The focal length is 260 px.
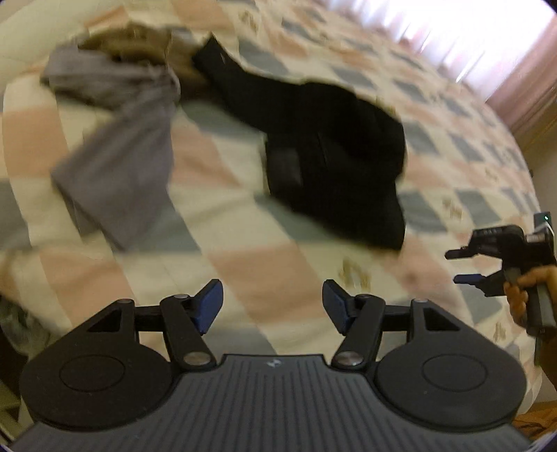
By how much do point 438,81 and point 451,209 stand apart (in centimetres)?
73.3

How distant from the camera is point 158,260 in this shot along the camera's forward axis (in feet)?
1.116

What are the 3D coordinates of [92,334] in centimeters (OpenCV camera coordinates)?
(-5.7, 3.4, 6.1)

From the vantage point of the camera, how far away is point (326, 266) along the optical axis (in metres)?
0.411

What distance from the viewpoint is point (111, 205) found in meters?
0.301

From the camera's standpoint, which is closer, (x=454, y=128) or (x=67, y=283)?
(x=67, y=283)

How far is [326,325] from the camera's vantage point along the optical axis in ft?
1.240

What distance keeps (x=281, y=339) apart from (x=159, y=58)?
478 millimetres

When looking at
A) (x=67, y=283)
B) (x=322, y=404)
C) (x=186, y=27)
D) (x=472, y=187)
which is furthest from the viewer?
(x=472, y=187)

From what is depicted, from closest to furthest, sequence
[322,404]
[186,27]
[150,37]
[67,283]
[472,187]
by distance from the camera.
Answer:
1. [322,404]
2. [67,283]
3. [150,37]
4. [186,27]
5. [472,187]

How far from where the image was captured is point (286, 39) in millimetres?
647

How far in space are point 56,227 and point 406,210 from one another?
0.638 meters

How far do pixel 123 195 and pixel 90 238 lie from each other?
3.14 inches

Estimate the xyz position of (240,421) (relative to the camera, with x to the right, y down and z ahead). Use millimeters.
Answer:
(-7, 39, 42)

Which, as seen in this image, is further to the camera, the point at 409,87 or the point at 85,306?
the point at 409,87

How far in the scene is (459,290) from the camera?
17.79 inches

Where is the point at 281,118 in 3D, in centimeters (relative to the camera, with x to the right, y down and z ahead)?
(1.1, -20.7, 47.4)

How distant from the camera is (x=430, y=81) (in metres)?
0.846

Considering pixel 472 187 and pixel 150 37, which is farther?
pixel 472 187

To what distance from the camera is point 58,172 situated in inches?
9.98

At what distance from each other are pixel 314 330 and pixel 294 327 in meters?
0.032

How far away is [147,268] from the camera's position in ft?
1.086

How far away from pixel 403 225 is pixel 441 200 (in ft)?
0.712
